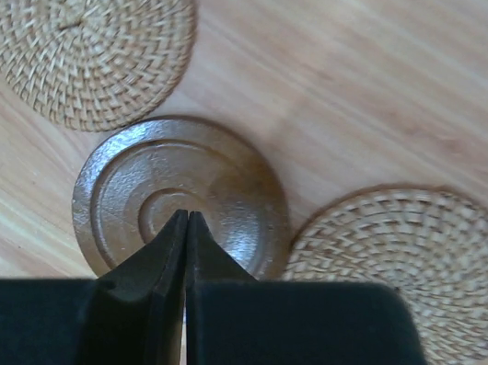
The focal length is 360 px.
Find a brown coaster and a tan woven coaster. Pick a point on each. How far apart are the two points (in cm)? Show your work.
Brown coaster: pixel (164, 165), depth ≈ 16.7 cm
Tan woven coaster: pixel (88, 32), depth ≈ 15.6 cm
Offset in the image plane ≈ 6.7 cm
Depth offset = 16.7 - 15.6 = 1.1 cm
Straight-line distance = sqrt(offset in the image plane^2 + depth offset^2) = sqrt(6.7^2 + 1.1^2) = 6.8 cm
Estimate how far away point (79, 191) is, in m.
0.182
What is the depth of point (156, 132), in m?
0.164
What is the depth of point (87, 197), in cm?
18.1
